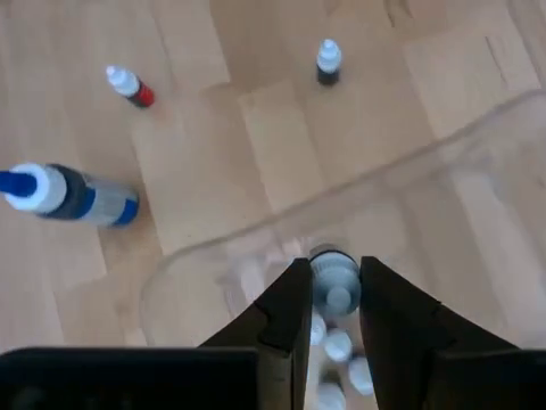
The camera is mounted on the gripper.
What depth does the camera see the pale cap seen at <333, 270> at, in inches? 4.1
Could you figure out which of the spot at pixel <327, 273> and the spot at pixel <230, 239> is farther away? spot at pixel <230, 239>
Checking: how far is the spot at pixel <529, 177> from my camera right now, in inches? 11.6
Estimate the true distance between the pale cap seen at <333, 270> and the spot at pixel <512, 21>. I need it in inches. 14.0
Length of the straight line joining the spot at pixel <377, 90> and the spot at pixel <327, 273>, in inches? 10.6
What depth would a depth sensor at the camera report for the spot at pixel <501, 199>, in inches? 11.6
Work out how far the spot at pixel <501, 199> is from the spot at pixel <230, 239>. I need it in inches. 9.2
The spot at pixel <377, 90> — depth, in inches? 13.0
